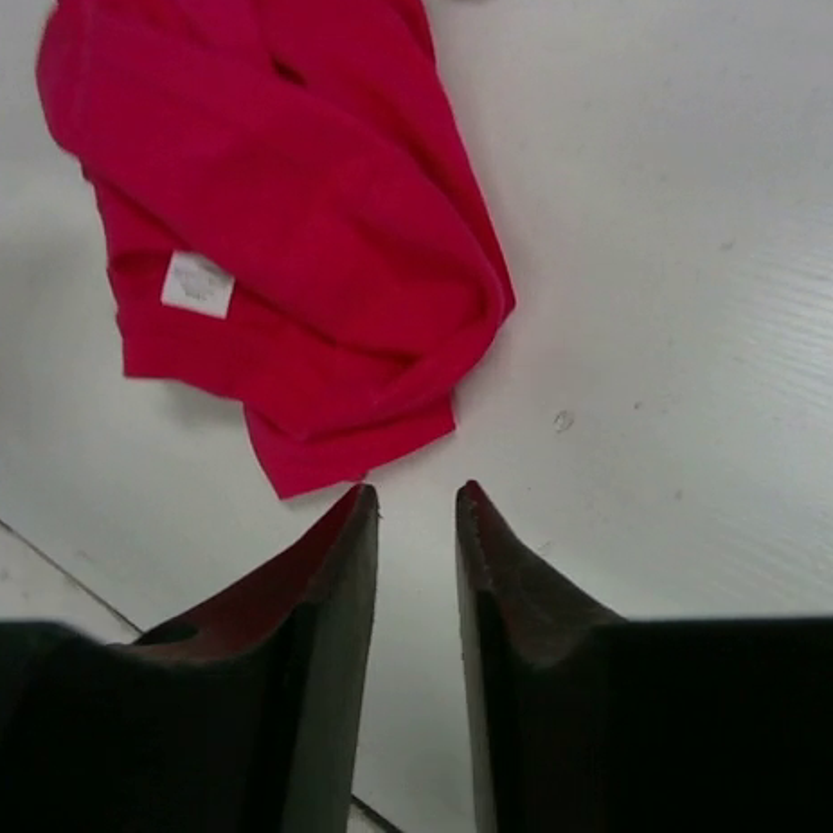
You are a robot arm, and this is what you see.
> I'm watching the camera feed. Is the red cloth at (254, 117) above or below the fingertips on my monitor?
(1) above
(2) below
1
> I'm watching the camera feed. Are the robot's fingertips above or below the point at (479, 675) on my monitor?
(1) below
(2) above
2
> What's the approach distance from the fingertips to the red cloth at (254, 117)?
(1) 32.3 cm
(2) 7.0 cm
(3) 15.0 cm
3
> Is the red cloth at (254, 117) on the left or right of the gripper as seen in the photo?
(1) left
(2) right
1
